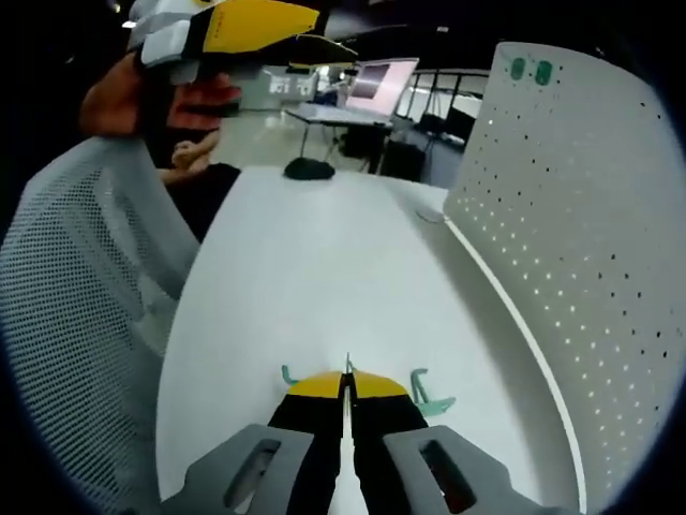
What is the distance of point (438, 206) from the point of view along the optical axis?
0.435 metres

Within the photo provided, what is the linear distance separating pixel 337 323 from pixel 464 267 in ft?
0.682

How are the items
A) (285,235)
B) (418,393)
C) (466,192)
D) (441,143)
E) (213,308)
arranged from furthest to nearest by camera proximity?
(441,143) → (466,192) → (285,235) → (213,308) → (418,393)

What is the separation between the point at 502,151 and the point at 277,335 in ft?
1.184

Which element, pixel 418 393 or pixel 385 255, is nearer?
pixel 418 393

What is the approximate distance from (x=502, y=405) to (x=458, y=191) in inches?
13.10

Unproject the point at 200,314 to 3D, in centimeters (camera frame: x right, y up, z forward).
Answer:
(-12.6, -4.3, 16.5)

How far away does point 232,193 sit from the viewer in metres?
0.326

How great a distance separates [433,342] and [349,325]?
80 mm

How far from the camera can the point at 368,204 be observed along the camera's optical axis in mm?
373

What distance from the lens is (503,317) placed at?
9.08 inches

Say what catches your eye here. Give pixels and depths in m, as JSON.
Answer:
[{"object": "small green hook assembly", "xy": [431, 405], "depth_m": 0.127}, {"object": "white tabletop", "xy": [322, 268], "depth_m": 0.238}]

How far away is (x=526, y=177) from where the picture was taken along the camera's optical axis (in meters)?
0.206

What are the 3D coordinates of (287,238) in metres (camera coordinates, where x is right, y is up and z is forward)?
(-0.070, 0.032, 0.265)

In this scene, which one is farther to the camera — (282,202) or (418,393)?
(282,202)

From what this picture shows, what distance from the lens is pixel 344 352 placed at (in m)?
0.171

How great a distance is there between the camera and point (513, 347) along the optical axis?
0.197 meters

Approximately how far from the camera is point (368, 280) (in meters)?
0.237
